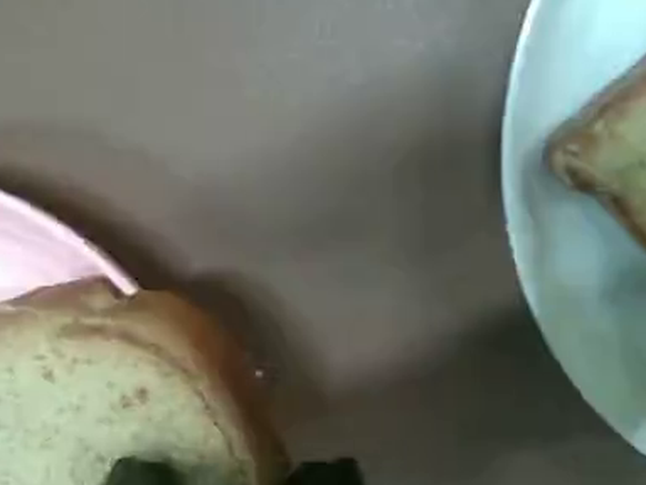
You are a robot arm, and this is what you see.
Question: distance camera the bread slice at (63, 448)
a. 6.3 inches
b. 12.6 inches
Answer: a

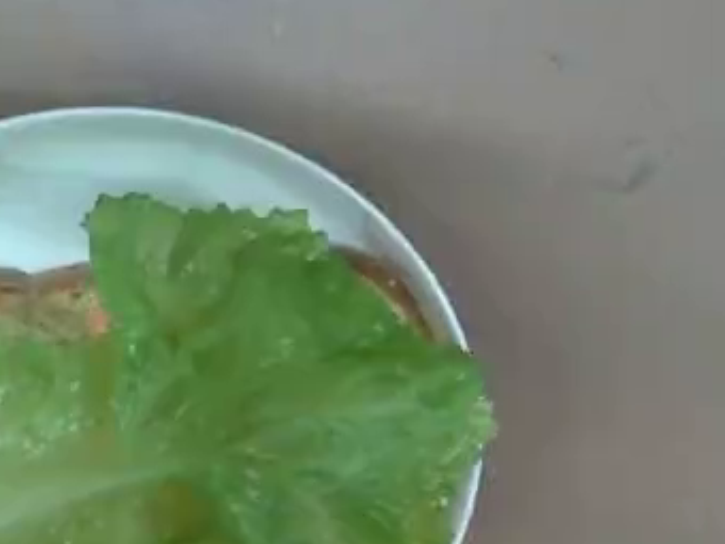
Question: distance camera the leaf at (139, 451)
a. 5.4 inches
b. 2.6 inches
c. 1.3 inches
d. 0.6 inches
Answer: a

